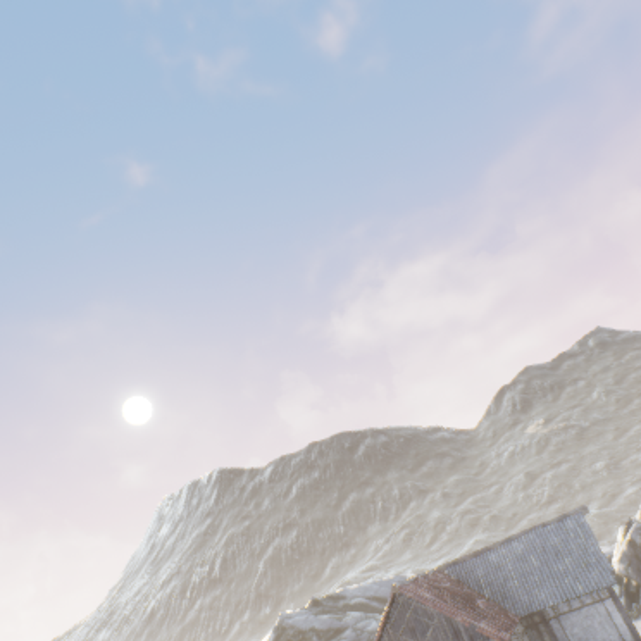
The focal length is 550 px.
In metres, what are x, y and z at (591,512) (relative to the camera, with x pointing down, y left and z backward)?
(24.49, -33.55, -68.55)

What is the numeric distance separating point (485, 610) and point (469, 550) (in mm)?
54069

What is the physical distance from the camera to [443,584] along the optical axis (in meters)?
24.2

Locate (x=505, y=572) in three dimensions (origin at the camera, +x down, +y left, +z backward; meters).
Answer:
(12.08, -8.64, -25.55)

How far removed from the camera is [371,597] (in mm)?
40373

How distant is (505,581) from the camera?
82.8 feet

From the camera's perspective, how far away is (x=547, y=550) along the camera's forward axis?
25.3 meters

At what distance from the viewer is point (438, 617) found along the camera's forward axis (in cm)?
2053

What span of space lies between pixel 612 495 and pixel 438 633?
6304 cm

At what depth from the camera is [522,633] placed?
23.0 meters

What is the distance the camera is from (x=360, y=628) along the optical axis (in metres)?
36.9

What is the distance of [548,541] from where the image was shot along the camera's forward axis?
25.6 meters

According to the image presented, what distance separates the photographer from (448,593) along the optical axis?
22.8 m

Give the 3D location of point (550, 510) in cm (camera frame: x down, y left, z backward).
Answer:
(2755, -3226, -7757)

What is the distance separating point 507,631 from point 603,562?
6.21m
